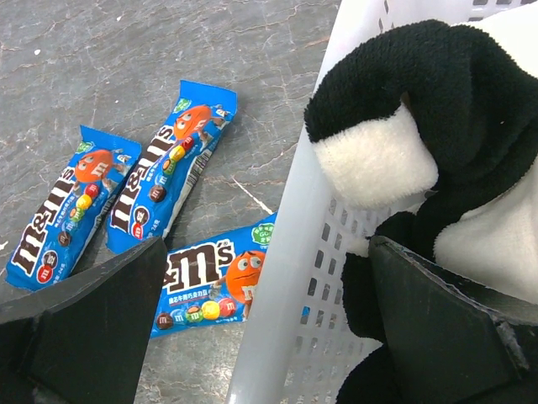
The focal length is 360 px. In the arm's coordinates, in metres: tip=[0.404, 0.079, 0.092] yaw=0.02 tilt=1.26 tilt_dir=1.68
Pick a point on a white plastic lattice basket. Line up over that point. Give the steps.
White plastic lattice basket: pixel (285, 252)
Going straight down, the gripper lands at: (303, 275)
Gap right in the picture ≈ 0.014 m, after correcting for the viewing angle (in raw pixels, the point is left of the landing spot)
Gap up in the picture ≈ -0.009 m, after correcting for the viewing angle (in raw pixels, the point is above the landing spot)
Picture right, in the arm's axes = (cos(yaw), sin(yaw)) = (cos(0.02), sin(0.02)) = (1.000, 0.020)
Picture up, in the arm's axes = (-sin(yaw), cos(yaw)) = (-0.020, 1.000)
Move = gap right · picture right + gap up · picture up = 0.014 · (1.000, 0.020) + (-0.009) · (-0.020, 1.000) = (0.014, -0.009) m
Target = tip + move = (0.404, 0.079) + (0.014, -0.009) = (0.418, 0.070) m
Length of the move = √(0.014² + (-0.009)²) = 0.017 m
Lined up to begin with (within 0.02 m)? 0.017 < 0.02, so yes
